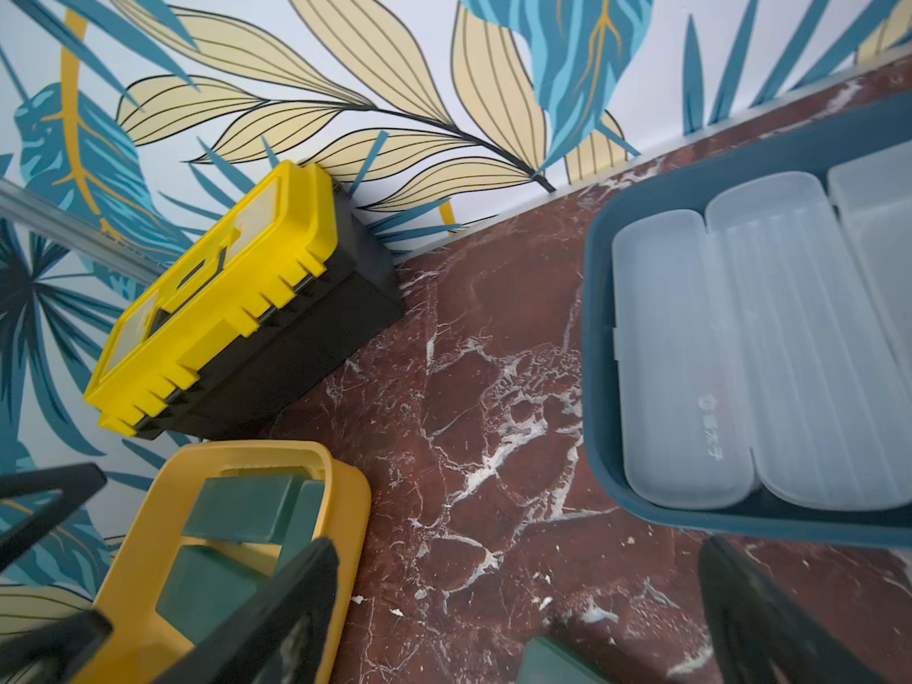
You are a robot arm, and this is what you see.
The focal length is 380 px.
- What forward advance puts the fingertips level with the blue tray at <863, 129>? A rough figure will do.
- 23 cm more.
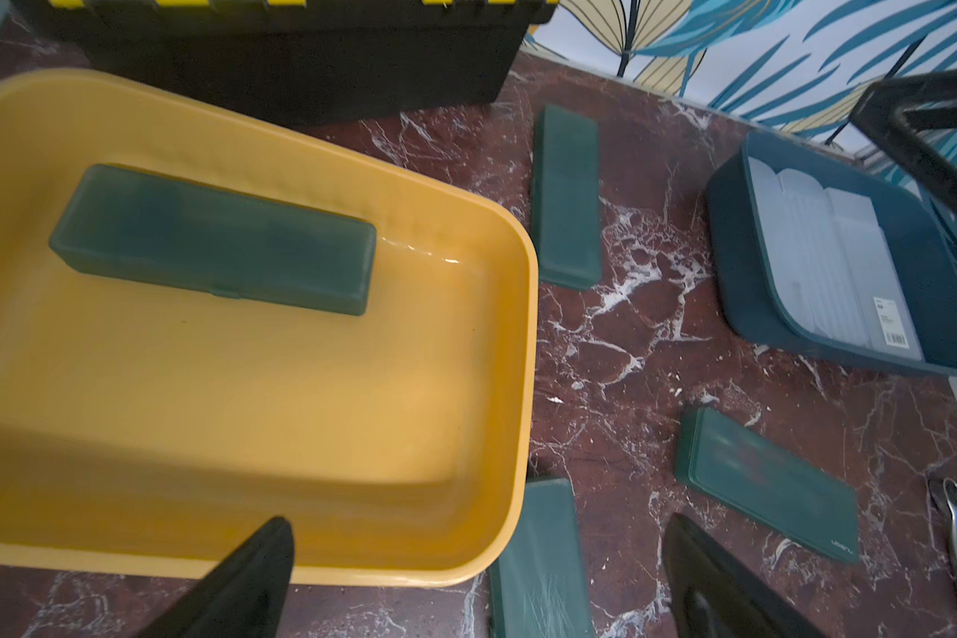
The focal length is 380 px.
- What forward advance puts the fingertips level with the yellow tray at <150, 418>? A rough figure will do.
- 13 cm more.
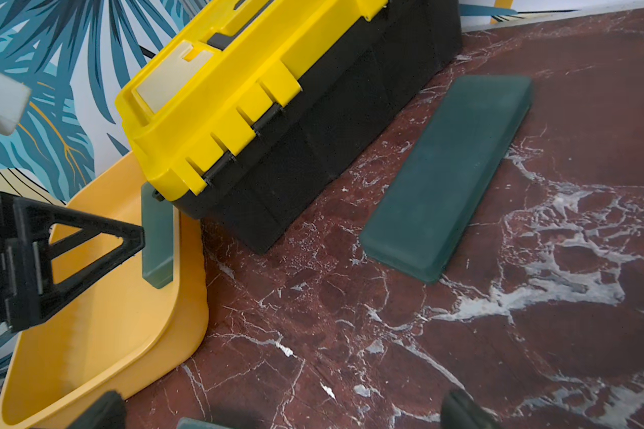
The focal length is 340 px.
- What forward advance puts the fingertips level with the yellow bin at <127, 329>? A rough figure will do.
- 26 cm more.
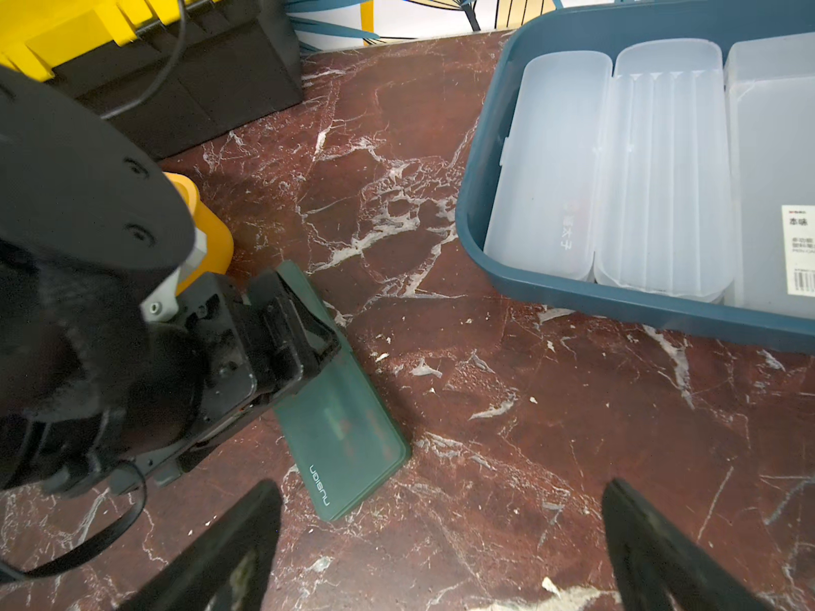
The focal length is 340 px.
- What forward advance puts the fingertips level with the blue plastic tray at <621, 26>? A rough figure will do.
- 29 cm more.
